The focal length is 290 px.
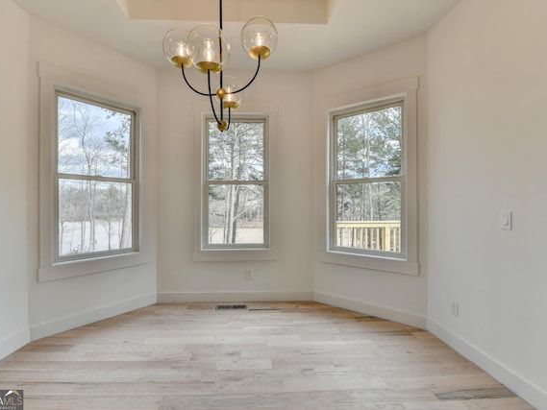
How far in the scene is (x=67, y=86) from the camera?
2.62 m

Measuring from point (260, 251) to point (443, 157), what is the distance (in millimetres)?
2035

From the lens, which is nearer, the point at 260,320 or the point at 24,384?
the point at 24,384

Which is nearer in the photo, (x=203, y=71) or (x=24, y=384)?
(x=203, y=71)

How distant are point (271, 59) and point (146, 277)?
2717 mm

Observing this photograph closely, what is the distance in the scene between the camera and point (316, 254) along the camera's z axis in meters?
3.37

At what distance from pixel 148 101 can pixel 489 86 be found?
10.2 feet

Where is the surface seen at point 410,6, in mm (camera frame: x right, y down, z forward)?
(1084, -1571, 2332)

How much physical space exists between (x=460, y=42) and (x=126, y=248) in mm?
3593

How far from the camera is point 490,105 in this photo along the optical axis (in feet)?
6.63

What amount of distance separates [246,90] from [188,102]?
664mm

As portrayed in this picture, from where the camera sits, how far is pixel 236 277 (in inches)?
133

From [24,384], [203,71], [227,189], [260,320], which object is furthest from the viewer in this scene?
[227,189]

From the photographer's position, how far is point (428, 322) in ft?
8.81

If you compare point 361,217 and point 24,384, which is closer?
point 24,384

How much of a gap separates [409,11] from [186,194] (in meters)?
2.69

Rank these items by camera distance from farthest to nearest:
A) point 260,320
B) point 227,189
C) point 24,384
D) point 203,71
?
point 227,189 > point 260,320 > point 24,384 > point 203,71

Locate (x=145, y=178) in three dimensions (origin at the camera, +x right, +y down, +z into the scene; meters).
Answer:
(-1.39, -0.29, 3.18)

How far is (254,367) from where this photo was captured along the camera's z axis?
6.74 feet

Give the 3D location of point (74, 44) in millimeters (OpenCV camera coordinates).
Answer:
(-1824, -1470, 2666)

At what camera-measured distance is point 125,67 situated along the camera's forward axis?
9.93 ft

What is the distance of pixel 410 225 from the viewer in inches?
110

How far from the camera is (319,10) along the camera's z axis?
2.55 m
